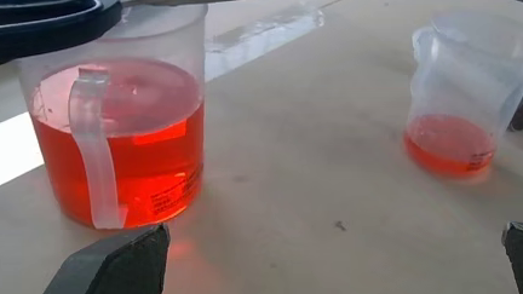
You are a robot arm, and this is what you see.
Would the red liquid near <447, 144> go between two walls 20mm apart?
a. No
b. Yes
a
